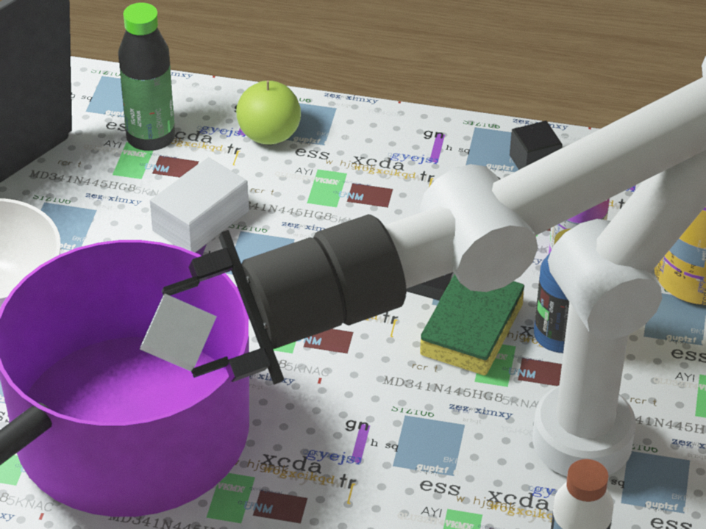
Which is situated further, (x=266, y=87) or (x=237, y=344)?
(x=266, y=87)

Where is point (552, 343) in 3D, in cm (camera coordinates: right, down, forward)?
(17.0, 6.7, 171.0)

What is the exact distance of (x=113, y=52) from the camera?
3009 millimetres

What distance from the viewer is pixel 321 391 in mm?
1683

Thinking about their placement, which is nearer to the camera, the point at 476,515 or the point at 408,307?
the point at 476,515

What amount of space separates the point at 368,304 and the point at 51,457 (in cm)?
32.6

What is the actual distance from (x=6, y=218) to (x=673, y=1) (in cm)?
159.8

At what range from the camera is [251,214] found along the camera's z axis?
1.834m

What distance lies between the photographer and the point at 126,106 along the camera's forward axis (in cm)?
186.7

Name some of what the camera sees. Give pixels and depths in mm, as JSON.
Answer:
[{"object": "block", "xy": [178, 332], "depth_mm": 1360}]

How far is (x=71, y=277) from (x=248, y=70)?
53.78 inches

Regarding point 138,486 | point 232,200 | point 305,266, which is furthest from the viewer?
point 232,200

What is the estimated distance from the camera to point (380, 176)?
1872 mm

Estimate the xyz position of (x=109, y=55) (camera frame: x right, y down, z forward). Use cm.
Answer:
(-36.4, -31.3, 300.4)

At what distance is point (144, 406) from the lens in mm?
1665

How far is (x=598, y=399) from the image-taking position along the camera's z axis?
1.570m

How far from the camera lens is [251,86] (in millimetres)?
1885

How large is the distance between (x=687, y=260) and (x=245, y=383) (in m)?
0.406
